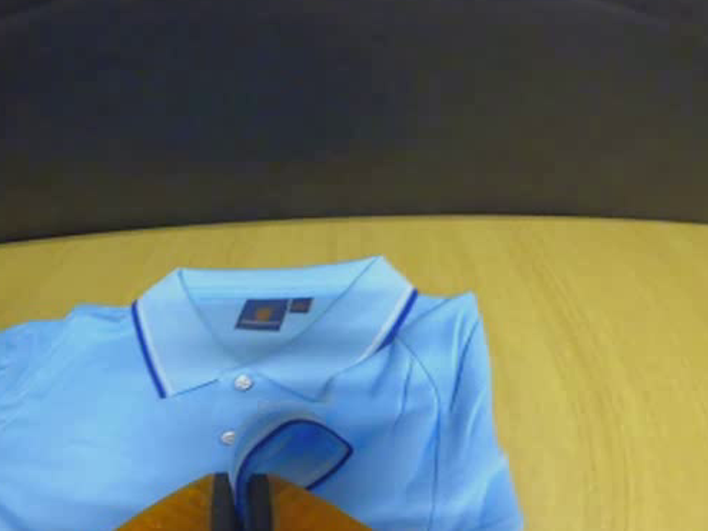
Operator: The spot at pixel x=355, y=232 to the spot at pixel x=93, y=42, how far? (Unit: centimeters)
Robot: 26.4 centimeters
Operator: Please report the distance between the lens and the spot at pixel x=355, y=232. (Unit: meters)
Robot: 0.365 meters
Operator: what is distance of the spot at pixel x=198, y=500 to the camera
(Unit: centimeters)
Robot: 11.0 centimeters
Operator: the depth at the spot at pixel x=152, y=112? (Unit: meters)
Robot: 0.269 meters
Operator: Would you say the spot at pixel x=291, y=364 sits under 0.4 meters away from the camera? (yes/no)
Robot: Yes
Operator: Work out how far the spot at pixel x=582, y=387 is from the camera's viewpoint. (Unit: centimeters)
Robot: 22.6 centimeters
